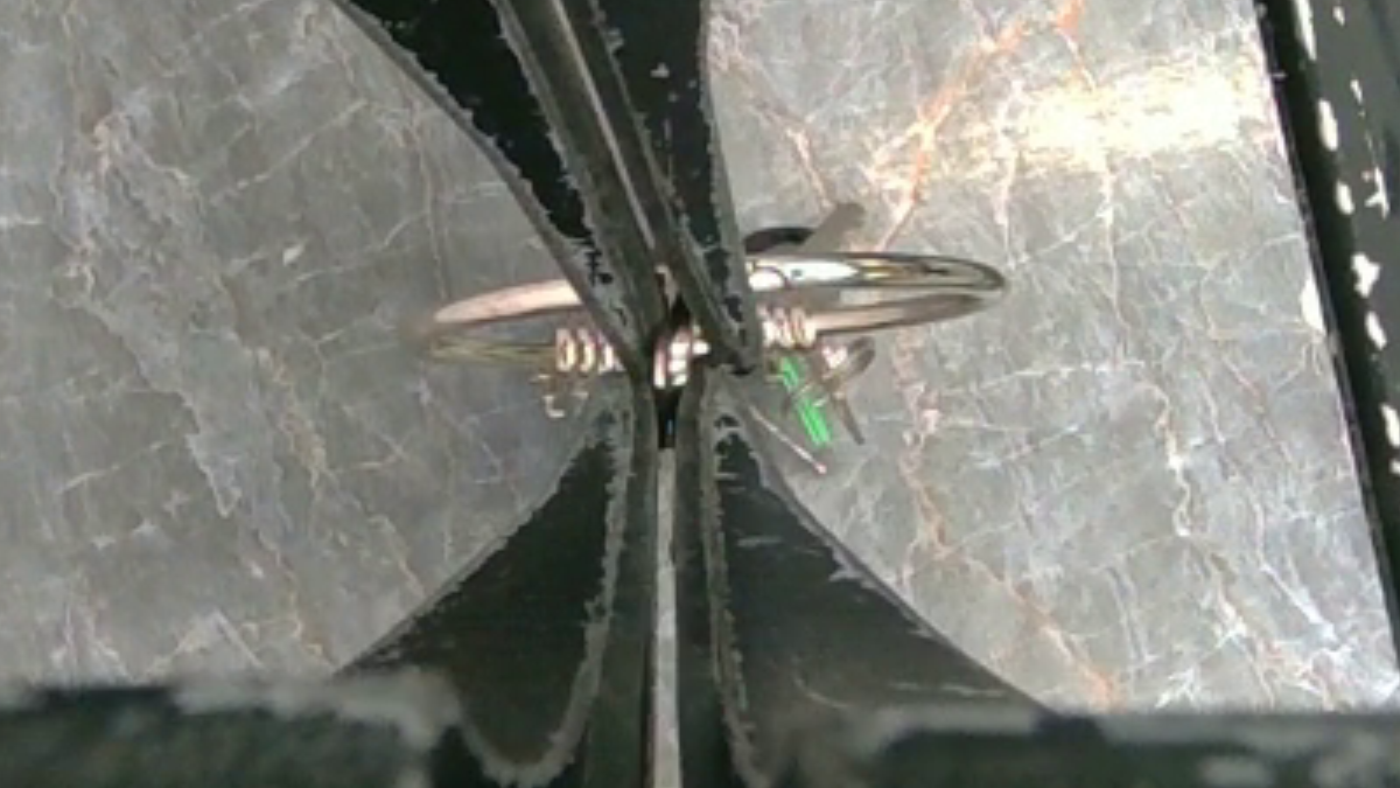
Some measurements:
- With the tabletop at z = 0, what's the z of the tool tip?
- I'd estimate 18.6 cm.
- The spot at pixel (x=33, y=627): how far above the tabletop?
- It's 0.0 cm up.
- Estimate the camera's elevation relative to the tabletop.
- The camera is at 33.6 cm.
